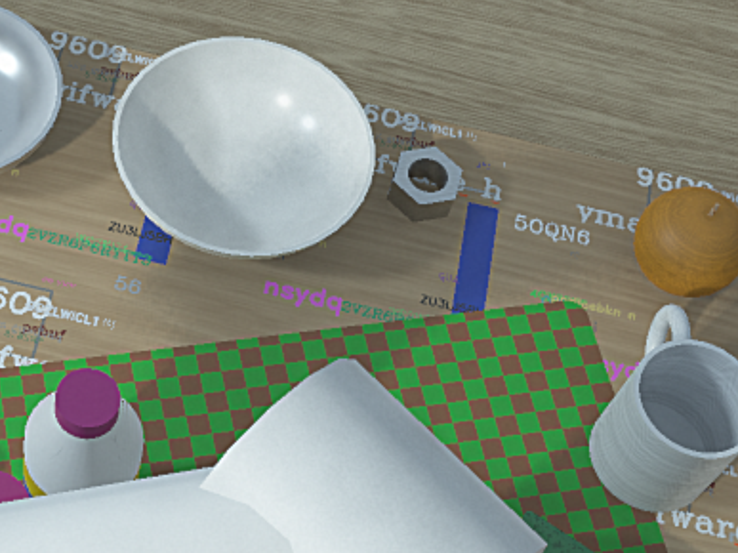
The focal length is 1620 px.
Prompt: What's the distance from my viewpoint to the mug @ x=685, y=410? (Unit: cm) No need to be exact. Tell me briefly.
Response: The distance from the camera to the mug @ x=685, y=410 is 95 cm.

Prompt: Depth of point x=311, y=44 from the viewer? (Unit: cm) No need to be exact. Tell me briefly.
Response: Seen from the camera, point x=311, y=44 lies at a depth of 218 cm.

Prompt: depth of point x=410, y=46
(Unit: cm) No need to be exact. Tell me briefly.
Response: Along the camera's viewing axis, point x=410, y=46 is 221 cm out.

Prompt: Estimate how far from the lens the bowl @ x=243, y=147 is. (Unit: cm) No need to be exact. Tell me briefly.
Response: The bowl @ x=243, y=147 lies at roughly 99 cm from the camera.

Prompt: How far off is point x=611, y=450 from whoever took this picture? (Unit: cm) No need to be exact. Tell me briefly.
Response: Seen from the camera, point x=611, y=450 lies at a depth of 91 cm.

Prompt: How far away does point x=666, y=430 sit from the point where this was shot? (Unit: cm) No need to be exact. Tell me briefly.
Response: The distance from the camera to point x=666, y=430 is 95 cm.

